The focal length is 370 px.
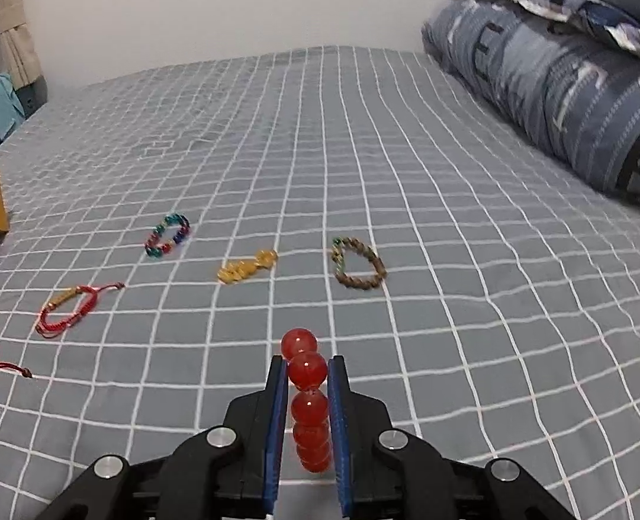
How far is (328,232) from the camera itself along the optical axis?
0.391 m

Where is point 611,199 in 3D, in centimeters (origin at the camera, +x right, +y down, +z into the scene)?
(47.5, -10.5, 44.9)

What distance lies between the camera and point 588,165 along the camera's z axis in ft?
1.576

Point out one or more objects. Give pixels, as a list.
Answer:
- red bead bracelet (306,403)

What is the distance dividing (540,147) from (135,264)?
730 millimetres

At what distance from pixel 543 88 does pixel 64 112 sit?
1.313 metres

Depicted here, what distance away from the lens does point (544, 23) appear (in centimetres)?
53.4

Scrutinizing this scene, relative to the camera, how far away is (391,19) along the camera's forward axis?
100.1 centimetres

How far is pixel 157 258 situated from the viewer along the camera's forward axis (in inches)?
14.44

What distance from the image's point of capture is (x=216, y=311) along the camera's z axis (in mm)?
302

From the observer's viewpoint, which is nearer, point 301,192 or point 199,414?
point 199,414

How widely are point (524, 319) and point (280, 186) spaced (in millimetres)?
344

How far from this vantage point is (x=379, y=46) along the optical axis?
41.93 inches

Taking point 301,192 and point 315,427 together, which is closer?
point 315,427

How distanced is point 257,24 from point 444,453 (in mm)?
1233

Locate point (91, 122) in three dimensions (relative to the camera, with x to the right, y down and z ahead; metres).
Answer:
(-0.644, -0.401, 0.837)

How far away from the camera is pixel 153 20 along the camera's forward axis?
0.946 m
